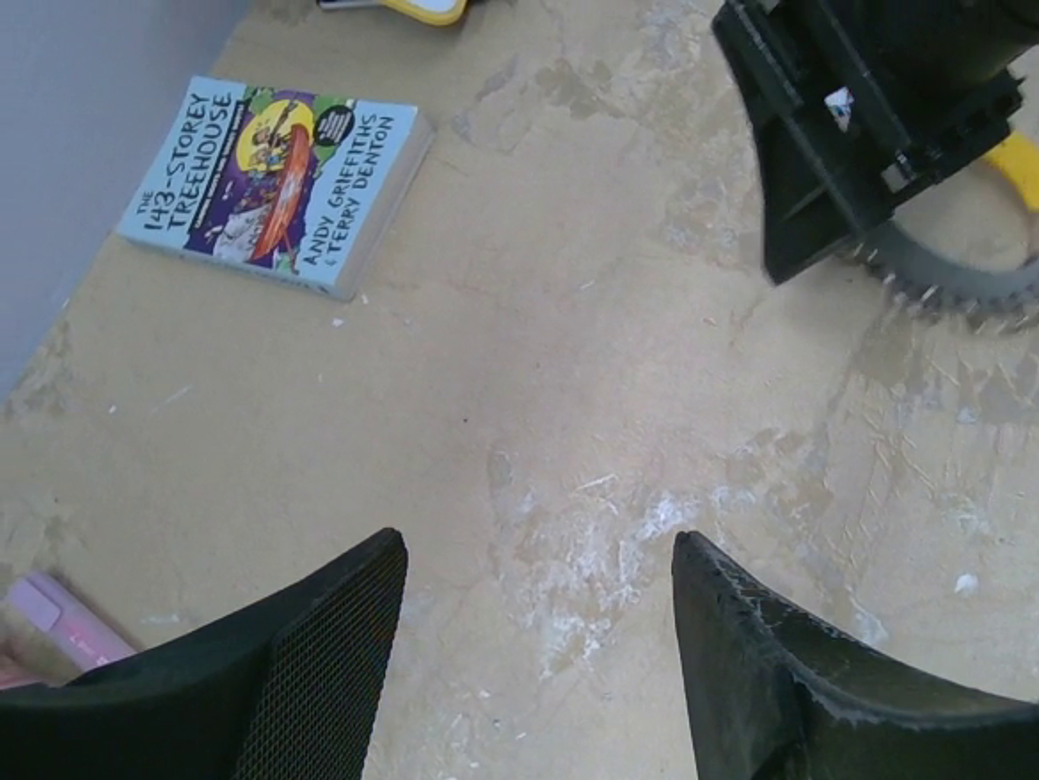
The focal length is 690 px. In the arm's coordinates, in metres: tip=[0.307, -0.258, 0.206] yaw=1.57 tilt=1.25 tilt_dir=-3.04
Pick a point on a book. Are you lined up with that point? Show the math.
Book: pixel (276, 169)
Where the gripper would land if it went straight down: (672, 641)
Gap right in the image ≈ -0.239 m
Gap up in the image ≈ 0.303 m
Image right, in the arm's axes = (cos(yaw), sin(yaw)) = (cos(1.57), sin(1.57)) = (0.001, 1.000)
Image up, in the arm's axes = (-sin(yaw), cos(yaw)) = (-1.000, 0.001)
Move = gap right × image right + gap up × image up = -0.239 × (0.001, 1.000) + 0.303 × (-1.000, 0.001) = (-0.303, -0.239) m
Target = tip + move = (0.307, -0.258) + (-0.303, -0.239) = (0.004, -0.497) m
Length of the move = √((-0.303)² + (-0.239)²) = 0.386 m
Lined up (within 0.02 m)? 0.386 ≥ 0.02, so no
